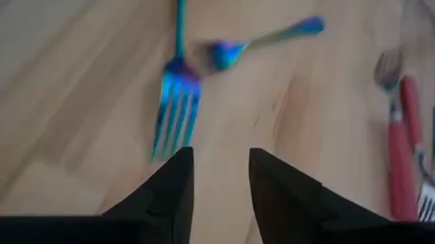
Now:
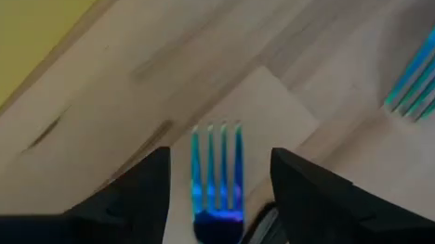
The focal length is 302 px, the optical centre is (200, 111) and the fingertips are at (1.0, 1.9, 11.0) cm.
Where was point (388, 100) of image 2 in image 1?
[155, 155]
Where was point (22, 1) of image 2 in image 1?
out of view
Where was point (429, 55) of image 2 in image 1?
[166, 113]
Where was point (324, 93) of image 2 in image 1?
[103, 163]
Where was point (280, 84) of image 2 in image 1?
[58, 169]
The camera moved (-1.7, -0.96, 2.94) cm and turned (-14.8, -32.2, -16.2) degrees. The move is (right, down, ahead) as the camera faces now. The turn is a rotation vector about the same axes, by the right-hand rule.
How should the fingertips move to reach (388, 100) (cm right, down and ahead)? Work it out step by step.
Match in image 1: (155, 155)
Lens distortion: small
With the camera's turn undone = (155, 155) rotated by (14.8, 32.2, 16.2) degrees = (331, 86)
Parallax in x = 331 - 388 = -57 px
Pixels from centre = 331 - 200 = 131 px
Depth = (focal length × move right - pixels from centre × move ahead) / parallax = (302 × (-1.7) - 131 × 2.94) / (-57) = (-513.4 - 385.14) / (-57) = -898.54 / (-57) = 15.8 cm
Right of the camera ≈ 10.0 cm
Down from the camera ≈ -0.6 cm
From the fingertips = (right, down, depth) - fingertips = (10.0, -0.6, 15.8) - (1.0, 1.9, 11.0) = (9.0, -2.5, 4.8) cm
Would the fingertips close on that exact spot? no
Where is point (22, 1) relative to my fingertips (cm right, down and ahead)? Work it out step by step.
Match in image 1: out of view, so can't triangulate
Depth ≈ 15.0 cm
Right of the camera = (x - centre x) × depth / focal length = (22 - 200) × 15.0 / 302 = -8.8 cm
Down from the camera = (y - centre y) × depth / focal length = (1 - 111) × 15.0 / 302 = -5.5 cm
From the fingertips = (right, down, depth) - fingertips = (-8.8, -5.5, 15.0) - (1.0, 1.9, 11.0) = (-9.8, -7.4, 4.0) cm
Would the fingertips close on that exact spot? no
